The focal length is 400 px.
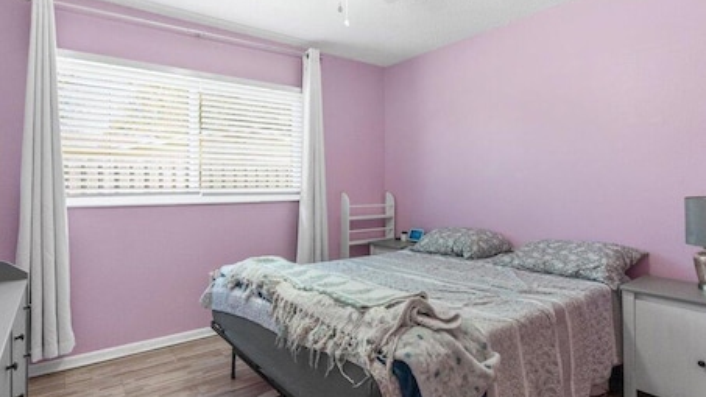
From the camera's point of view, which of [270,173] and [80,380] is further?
[270,173]

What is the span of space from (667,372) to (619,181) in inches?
46.9

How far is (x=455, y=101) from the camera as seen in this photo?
12.4 feet

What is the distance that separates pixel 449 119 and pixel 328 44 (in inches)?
54.3

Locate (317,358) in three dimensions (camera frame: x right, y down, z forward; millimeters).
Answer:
(-143, 634, 1608)

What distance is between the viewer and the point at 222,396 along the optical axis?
243 centimetres

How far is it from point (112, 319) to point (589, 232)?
3521mm

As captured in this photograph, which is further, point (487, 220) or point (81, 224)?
point (487, 220)

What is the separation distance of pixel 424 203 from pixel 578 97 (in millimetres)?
1710

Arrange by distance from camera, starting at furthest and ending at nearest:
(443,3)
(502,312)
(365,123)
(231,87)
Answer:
(365,123)
(231,87)
(443,3)
(502,312)

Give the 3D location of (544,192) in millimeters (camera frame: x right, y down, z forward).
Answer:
(1510, -55, 3160)

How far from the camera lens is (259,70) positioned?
11.8 feet

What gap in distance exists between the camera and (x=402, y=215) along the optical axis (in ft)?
14.5

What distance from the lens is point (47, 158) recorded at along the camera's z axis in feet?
8.35

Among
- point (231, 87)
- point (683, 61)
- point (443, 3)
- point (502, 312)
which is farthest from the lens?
point (231, 87)

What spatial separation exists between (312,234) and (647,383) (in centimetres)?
260

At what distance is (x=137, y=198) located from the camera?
301cm

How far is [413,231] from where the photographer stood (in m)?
4.08

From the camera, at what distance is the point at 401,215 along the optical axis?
4.43 metres

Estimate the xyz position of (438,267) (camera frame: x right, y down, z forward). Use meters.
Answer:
(0.63, 0.50, 2.98)

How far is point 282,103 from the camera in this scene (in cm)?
377

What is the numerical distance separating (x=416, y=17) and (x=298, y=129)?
150cm

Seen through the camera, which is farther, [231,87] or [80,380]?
[231,87]
